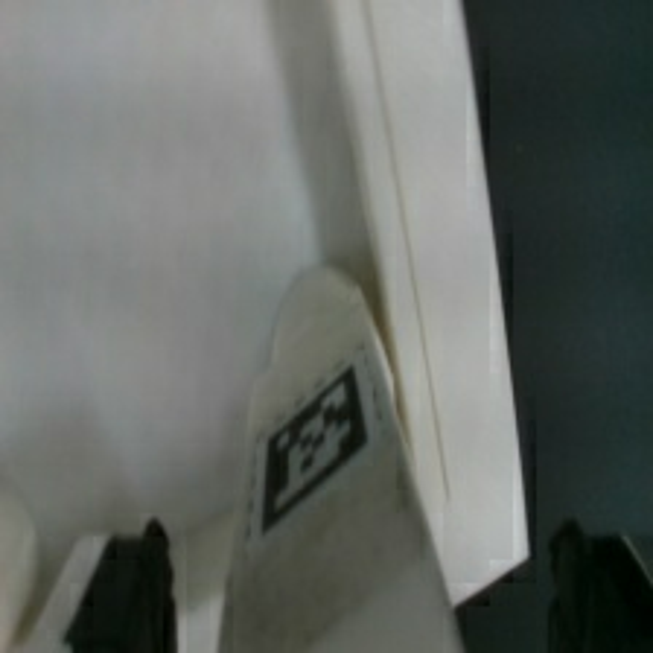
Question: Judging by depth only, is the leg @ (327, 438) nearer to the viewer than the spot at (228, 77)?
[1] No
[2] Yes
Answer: 2

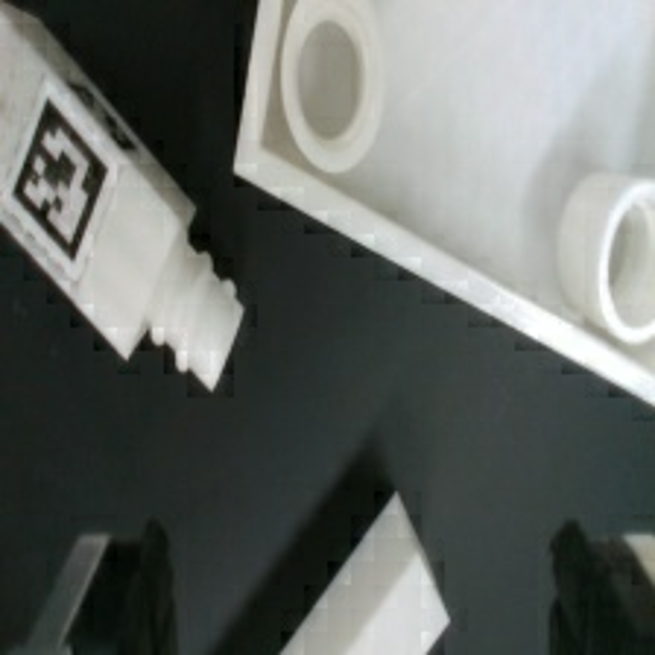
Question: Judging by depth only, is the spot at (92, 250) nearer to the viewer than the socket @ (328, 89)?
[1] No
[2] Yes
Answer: 2

